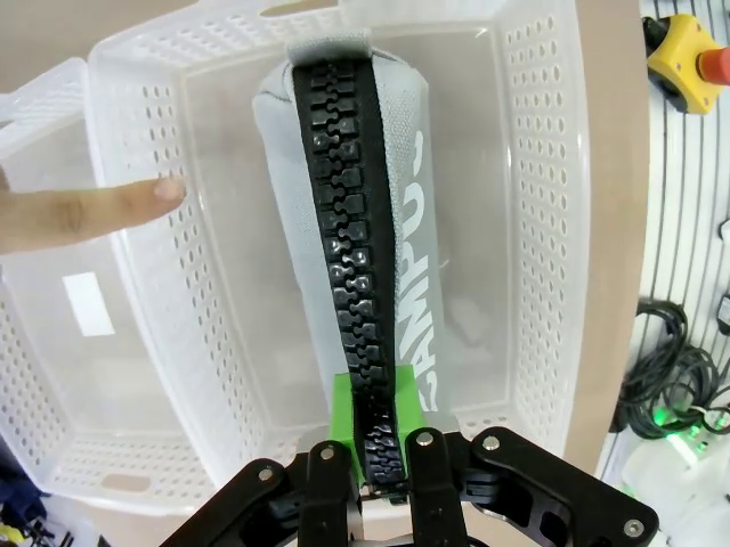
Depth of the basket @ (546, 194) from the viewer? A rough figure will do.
19 centimeters or so.
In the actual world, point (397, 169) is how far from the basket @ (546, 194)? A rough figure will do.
It comes to 10 centimeters.
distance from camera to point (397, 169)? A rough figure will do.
13 centimeters or so.
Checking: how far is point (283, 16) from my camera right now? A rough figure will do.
Depth: 16 centimeters.
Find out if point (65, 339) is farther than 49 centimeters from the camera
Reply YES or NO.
NO.
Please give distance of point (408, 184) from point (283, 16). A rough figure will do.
Estimated: 10 centimeters.
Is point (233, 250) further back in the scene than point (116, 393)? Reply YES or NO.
NO.
